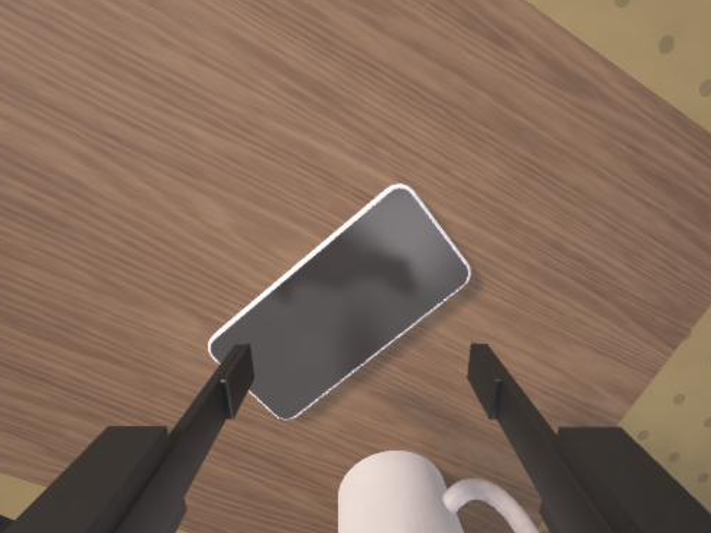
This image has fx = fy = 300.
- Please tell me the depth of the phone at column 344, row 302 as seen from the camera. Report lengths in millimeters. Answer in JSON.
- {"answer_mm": 164}
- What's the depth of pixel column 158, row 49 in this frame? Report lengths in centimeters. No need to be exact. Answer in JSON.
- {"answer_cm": 14}
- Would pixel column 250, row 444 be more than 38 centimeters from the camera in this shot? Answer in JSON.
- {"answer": false}
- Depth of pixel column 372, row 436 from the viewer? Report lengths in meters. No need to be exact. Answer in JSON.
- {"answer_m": 0.19}
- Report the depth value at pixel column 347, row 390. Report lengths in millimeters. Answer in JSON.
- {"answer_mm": 185}
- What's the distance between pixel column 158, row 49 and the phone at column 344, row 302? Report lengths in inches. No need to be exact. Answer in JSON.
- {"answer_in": 6}
